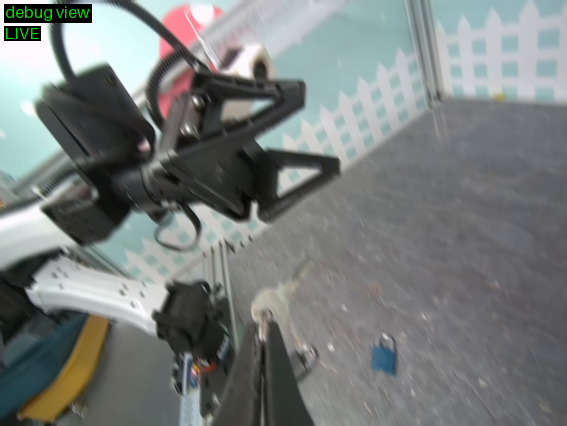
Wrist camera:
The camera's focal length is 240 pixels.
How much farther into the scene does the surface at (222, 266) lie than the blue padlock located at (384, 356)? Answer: 12.4 in
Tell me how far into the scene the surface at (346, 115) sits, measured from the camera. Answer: 26.4 in
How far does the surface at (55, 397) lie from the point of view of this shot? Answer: 19.1 in
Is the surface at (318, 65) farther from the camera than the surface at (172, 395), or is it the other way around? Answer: the surface at (318, 65)
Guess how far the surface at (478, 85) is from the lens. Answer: 23.9 in
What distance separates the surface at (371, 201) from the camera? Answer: 20.8 in
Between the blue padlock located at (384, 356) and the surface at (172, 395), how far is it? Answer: 15.0 in
